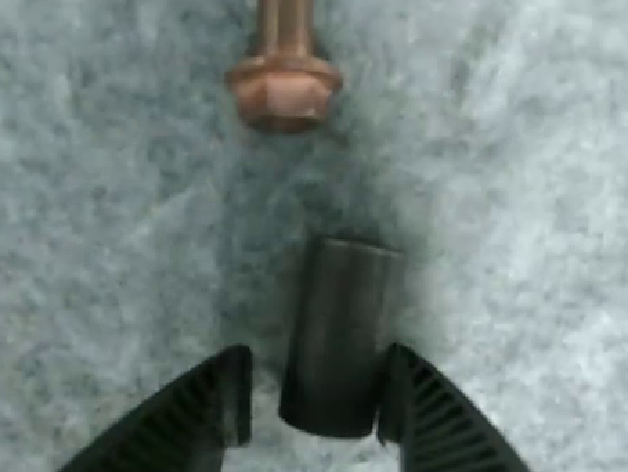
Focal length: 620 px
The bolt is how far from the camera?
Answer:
10.1cm
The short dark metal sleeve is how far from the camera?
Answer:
11.0cm
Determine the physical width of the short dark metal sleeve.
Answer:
1.6cm
